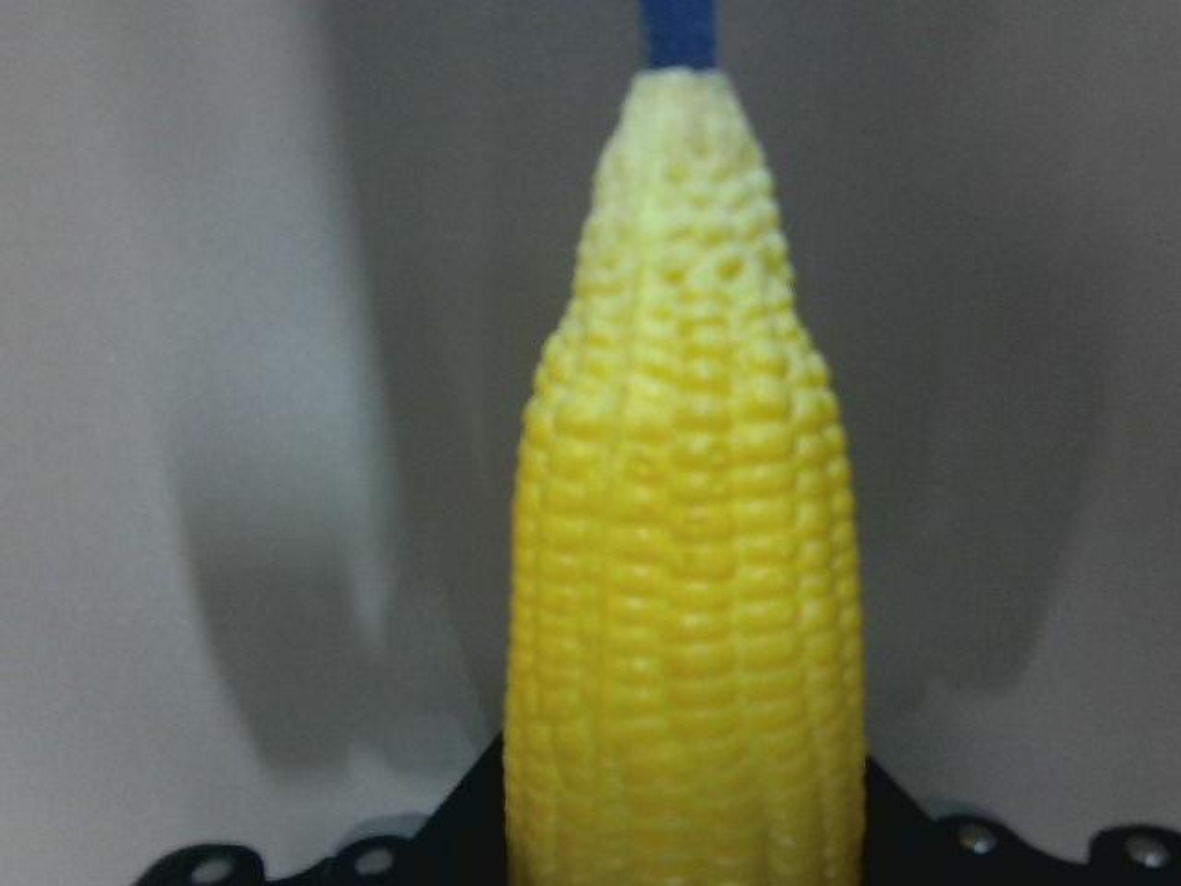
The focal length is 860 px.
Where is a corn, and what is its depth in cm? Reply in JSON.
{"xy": [687, 737], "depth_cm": 10.8}
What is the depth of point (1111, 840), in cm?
10.5
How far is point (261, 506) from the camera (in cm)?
14.4
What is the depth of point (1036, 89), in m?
0.131
